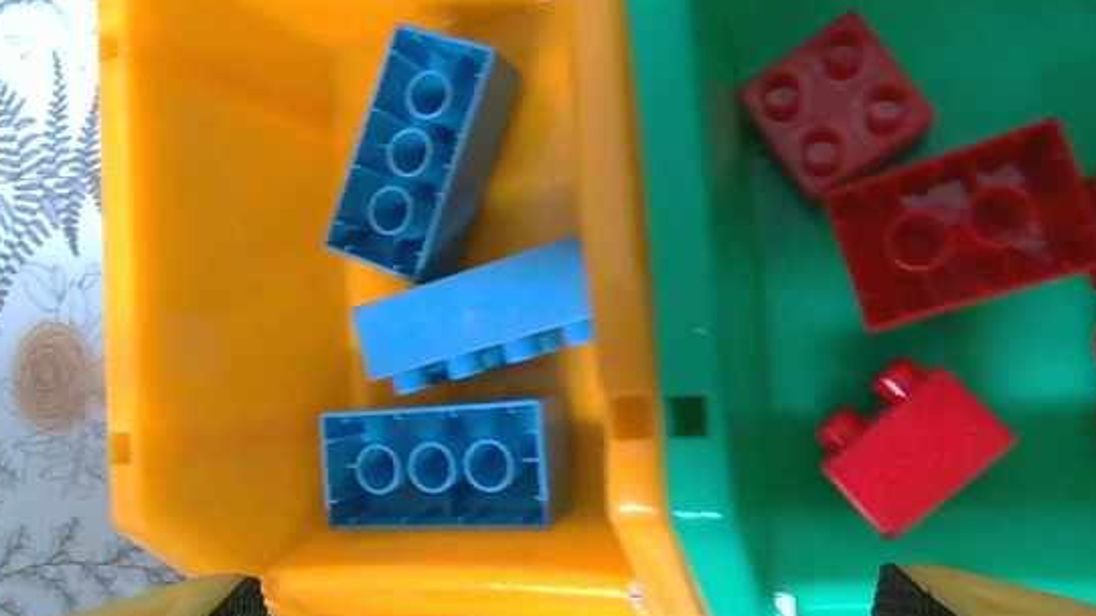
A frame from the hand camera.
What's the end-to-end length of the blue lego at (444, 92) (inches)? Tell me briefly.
I make the blue lego at (444, 92) about 2.5 in.
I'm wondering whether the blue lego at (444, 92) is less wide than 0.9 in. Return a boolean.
False
